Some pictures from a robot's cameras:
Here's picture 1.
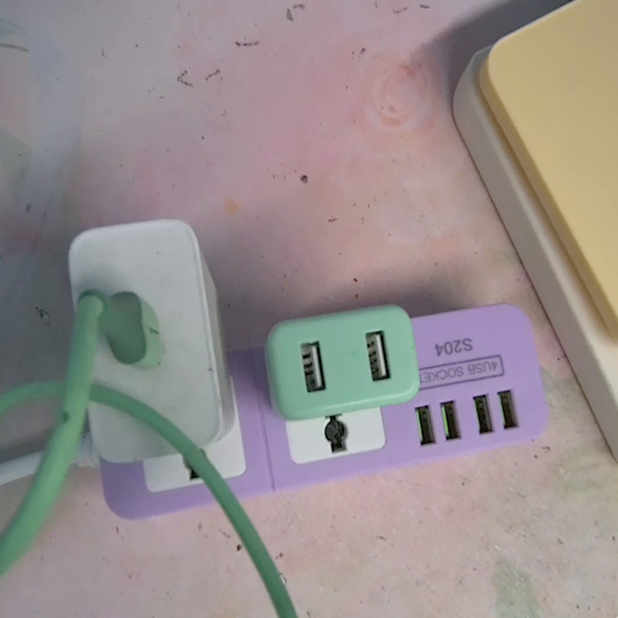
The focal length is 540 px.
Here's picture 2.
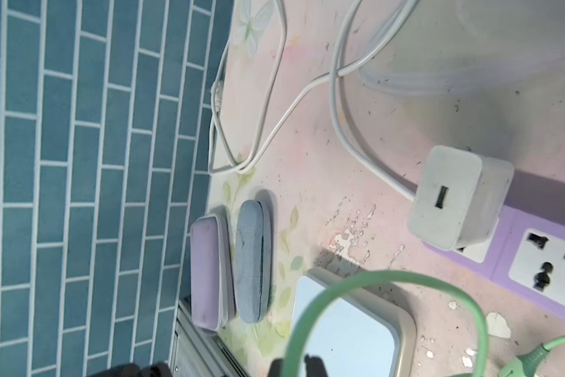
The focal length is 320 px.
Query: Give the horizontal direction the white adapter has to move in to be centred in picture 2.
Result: left
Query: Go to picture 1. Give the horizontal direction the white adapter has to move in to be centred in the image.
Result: right
